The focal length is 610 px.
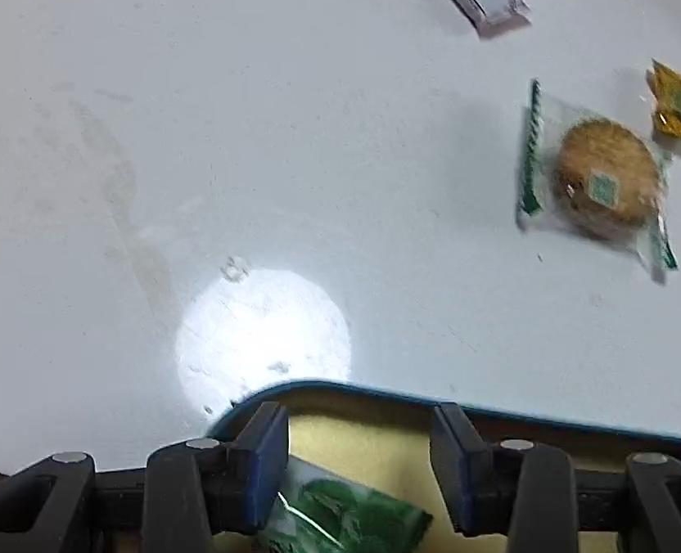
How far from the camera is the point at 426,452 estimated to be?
0.691ft

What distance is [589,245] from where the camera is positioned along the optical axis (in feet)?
0.833

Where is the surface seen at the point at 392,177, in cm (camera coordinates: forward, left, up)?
(25.5, -2.2, 4.2)

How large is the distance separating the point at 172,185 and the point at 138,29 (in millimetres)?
92

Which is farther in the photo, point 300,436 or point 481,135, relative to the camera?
point 481,135

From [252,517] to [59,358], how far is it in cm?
14.7

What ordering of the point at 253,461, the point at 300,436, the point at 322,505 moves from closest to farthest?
the point at 253,461
the point at 322,505
the point at 300,436

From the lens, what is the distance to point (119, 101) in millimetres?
255

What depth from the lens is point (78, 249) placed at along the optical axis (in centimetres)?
23.0

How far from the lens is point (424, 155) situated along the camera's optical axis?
0.853 feet

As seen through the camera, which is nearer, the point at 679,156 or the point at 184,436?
the point at 184,436

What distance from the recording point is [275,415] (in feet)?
0.438

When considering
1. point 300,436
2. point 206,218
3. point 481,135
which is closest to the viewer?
point 300,436

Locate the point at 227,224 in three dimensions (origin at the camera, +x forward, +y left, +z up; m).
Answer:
(0.240, 0.045, 0.021)

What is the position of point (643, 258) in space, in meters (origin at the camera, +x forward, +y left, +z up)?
(0.255, -0.139, 0.008)

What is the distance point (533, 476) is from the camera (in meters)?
0.090

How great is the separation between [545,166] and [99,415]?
0.216 metres

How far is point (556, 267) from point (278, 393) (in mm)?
135

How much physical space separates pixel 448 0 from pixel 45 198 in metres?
0.221

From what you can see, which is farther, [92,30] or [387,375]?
[92,30]

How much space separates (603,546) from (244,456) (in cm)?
16.4

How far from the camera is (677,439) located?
0.197m

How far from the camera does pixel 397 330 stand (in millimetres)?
233
